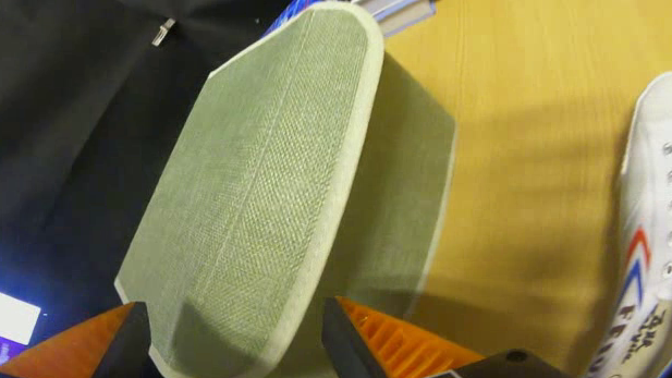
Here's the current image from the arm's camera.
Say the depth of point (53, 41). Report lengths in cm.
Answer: 72.6 centimeters.
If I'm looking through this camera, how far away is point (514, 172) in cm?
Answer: 27.7 centimeters.
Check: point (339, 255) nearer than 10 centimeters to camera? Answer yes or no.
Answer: No.
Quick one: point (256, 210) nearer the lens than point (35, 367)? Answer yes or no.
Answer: No.
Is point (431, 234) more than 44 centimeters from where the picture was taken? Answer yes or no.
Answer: No.
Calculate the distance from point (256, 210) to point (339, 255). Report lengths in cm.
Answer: 6.5 centimeters.
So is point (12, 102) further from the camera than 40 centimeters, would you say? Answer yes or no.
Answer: Yes.
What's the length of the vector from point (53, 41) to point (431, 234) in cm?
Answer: 112.9 centimeters.
